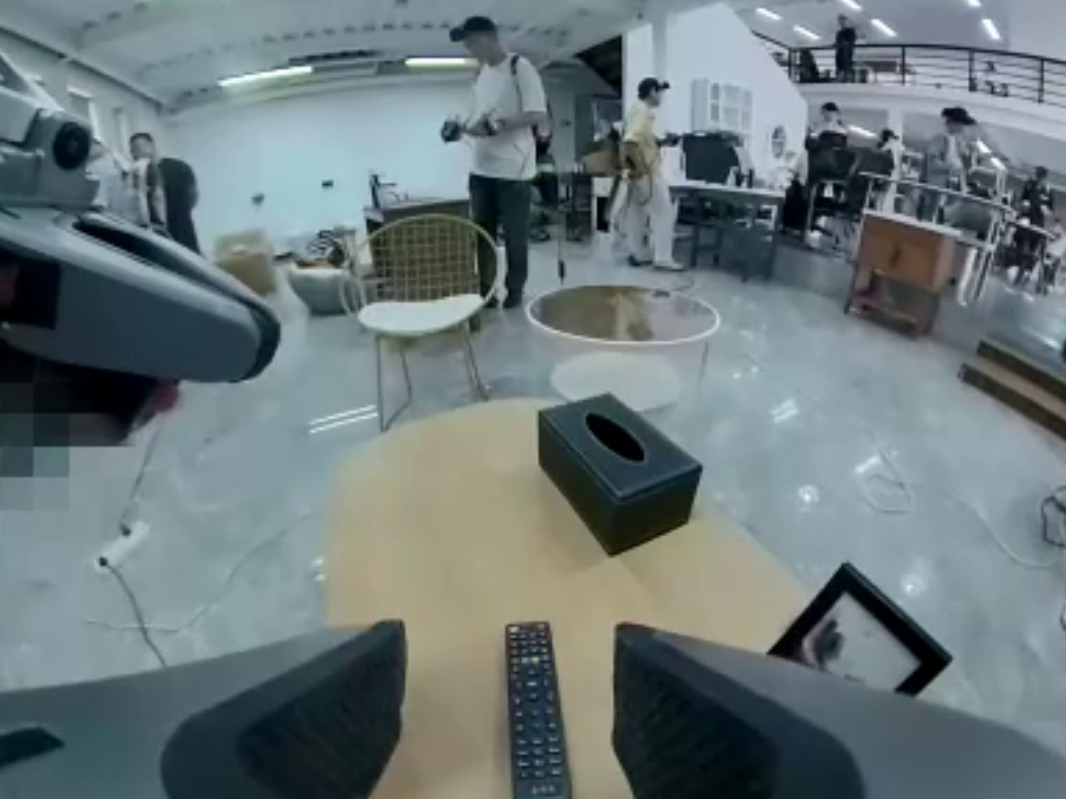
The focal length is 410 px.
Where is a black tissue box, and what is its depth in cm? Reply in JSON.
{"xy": [612, 464], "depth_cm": 48.8}
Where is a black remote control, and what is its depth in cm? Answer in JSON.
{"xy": [531, 681], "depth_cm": 35.0}
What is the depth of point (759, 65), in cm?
342.6
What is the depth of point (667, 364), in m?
1.221
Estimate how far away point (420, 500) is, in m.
0.593
